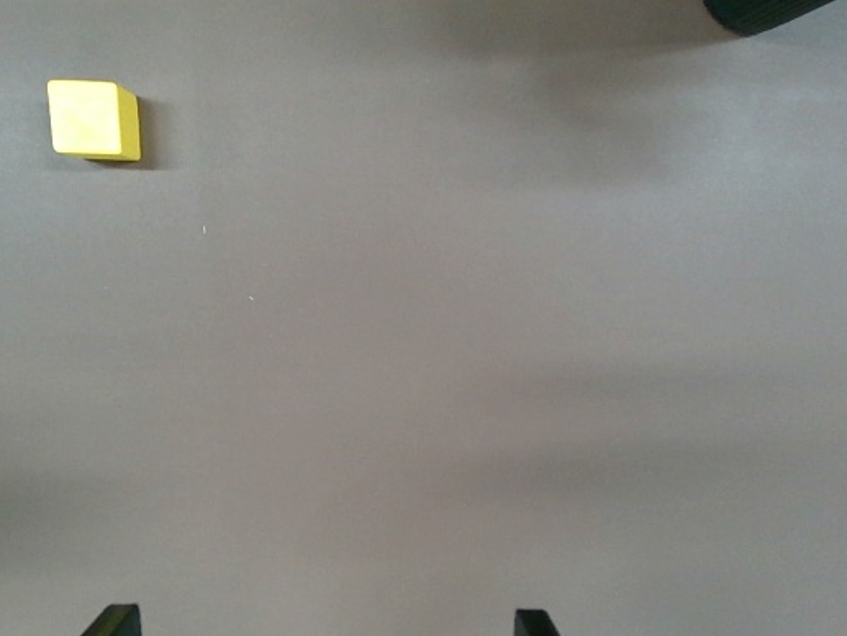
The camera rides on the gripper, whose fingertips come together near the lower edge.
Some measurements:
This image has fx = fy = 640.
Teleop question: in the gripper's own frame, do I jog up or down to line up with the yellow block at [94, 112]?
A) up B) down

A

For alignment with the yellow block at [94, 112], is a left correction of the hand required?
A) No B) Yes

B

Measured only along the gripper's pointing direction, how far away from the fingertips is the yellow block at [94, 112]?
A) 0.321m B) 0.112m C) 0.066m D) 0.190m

A

